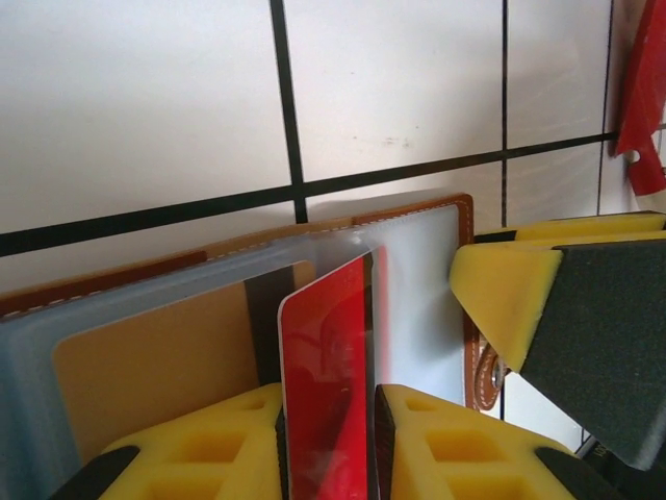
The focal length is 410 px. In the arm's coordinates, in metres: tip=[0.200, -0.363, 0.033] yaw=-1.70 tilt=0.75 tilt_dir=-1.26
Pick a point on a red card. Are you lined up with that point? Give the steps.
Red card: at (327, 317)
Where the gripper would land, going straight down: (337, 402)
Offset right in the picture ~ -0.003 m
Offset up in the picture ~ 0.021 m
Picture right, in the arm's axes = (cos(yaw), sin(yaw)) = (cos(-1.70), sin(-1.70)) = (-0.129, -0.992)
Picture up, in the arm's axes = (-sin(yaw), cos(yaw)) = (0.992, -0.129)
Move = offset right * picture right + offset up * picture up = -0.003 * (-0.129, -0.992) + 0.021 * (0.992, -0.129) = (0.021, 0.000) m
Goal = tip + move = (0.200, -0.363) + (0.021, 0.000) = (0.221, -0.363) m
Distance to move = sqrt(0.021**2 + 0.000**2) = 0.021 m
Lined up (within 0.02 m)? 0.021 >= 0.02, so no
